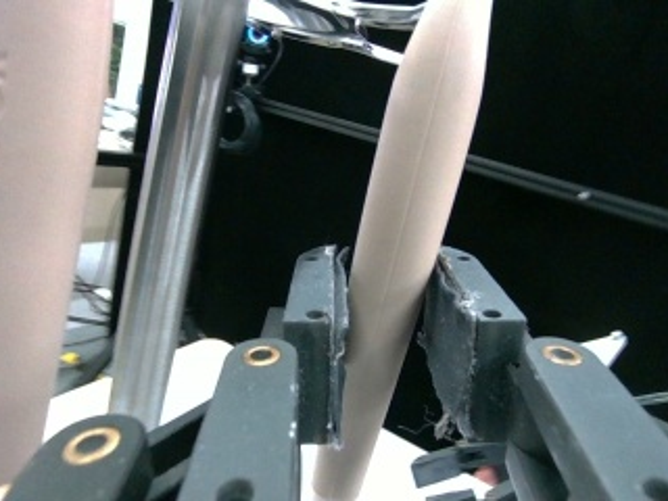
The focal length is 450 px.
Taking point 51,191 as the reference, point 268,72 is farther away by 120.7 cm.
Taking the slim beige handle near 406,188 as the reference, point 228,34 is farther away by 3.8 cm.
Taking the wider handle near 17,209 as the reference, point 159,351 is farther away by 7.2 cm.
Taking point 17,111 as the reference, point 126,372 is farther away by 7.5 cm.
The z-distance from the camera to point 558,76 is 100.8 cm.
